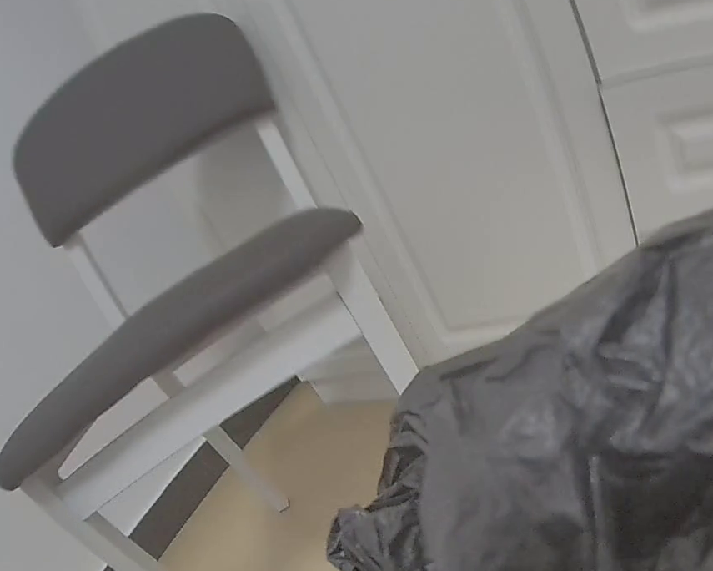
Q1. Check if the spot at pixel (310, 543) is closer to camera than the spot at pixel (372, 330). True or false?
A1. False.

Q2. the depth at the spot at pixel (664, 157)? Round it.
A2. Approx. 41 centimetres.

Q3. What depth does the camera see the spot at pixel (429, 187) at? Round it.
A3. Approx. 62 centimetres.

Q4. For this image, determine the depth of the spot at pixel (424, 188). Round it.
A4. Approx. 62 centimetres.

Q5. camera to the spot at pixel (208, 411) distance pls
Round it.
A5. Approx. 34 centimetres.

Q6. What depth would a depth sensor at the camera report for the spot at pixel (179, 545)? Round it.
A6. Approx. 88 centimetres.

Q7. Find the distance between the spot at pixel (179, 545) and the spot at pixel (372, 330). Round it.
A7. Approx. 87 centimetres.

